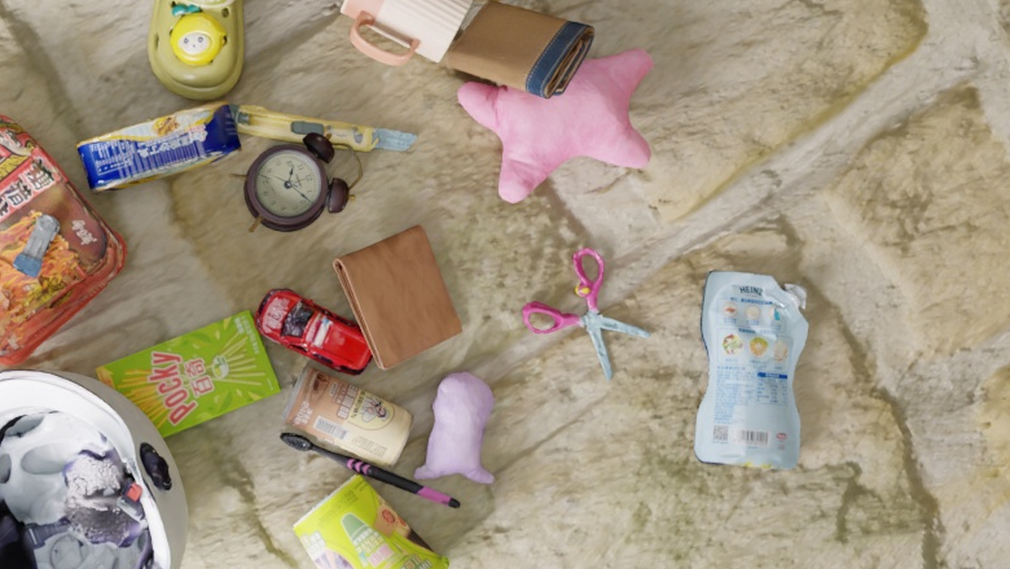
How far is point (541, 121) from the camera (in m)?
1.105
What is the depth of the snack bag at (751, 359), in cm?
116.9
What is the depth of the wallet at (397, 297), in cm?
113.4
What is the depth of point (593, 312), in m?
1.161
